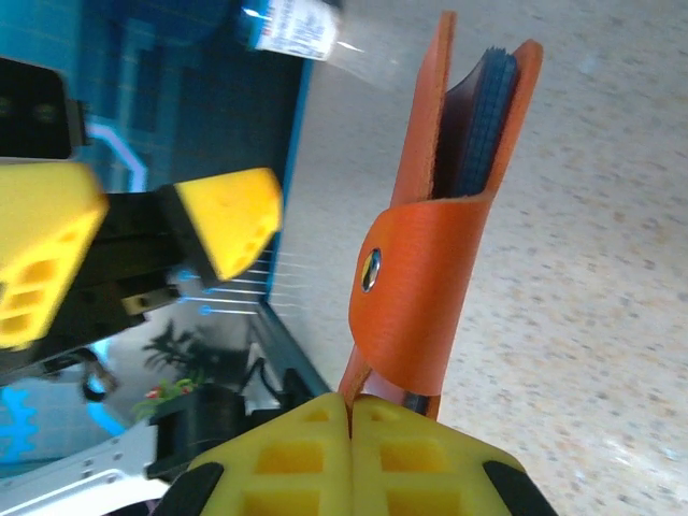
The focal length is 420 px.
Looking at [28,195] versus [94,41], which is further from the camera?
[94,41]

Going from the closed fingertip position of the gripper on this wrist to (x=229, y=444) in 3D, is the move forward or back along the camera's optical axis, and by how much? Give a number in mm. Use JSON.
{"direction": "back", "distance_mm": 24}

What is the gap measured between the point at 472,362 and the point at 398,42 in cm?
28.8

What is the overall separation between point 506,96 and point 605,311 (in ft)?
0.465

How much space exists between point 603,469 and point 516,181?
147 millimetres

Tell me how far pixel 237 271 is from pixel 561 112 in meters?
0.191

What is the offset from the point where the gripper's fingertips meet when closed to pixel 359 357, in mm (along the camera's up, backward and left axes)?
(15, 5, -2)

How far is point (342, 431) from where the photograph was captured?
0.238 feet

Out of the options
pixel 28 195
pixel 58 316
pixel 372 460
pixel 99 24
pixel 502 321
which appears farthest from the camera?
pixel 99 24

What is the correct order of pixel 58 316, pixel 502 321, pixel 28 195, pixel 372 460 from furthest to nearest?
pixel 502 321
pixel 58 316
pixel 28 195
pixel 372 460

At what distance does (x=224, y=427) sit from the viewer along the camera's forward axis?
374mm

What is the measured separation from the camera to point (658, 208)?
168 mm

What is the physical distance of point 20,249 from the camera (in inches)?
4.17

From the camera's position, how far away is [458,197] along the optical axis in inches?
3.28

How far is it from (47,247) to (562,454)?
8.61 inches

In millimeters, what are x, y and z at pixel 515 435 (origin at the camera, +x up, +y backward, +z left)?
(-91, -218, -89)

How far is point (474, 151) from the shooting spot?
0.082 metres

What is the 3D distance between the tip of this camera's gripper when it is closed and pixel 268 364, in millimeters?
541

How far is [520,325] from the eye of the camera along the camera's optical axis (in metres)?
0.223

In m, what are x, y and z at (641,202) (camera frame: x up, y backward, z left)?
(0.025, -0.175, -0.124)

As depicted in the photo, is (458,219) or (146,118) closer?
(458,219)

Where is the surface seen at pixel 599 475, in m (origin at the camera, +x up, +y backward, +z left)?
(-0.091, -0.178, -0.109)

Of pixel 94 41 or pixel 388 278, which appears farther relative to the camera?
pixel 94 41

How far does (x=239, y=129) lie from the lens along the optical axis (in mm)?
646

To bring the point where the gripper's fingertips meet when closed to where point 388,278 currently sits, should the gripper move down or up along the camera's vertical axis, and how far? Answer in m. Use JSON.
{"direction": "up", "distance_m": 0.031}

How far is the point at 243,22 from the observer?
18.98 inches

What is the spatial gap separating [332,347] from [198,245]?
23.8cm
